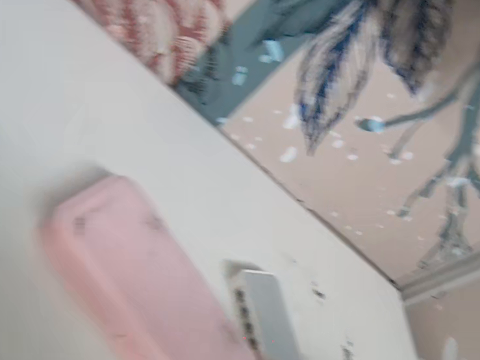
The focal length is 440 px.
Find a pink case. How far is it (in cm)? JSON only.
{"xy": [115, 253], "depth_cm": 30.0}
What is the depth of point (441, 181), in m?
0.73
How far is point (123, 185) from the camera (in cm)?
33.3
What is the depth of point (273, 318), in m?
0.44
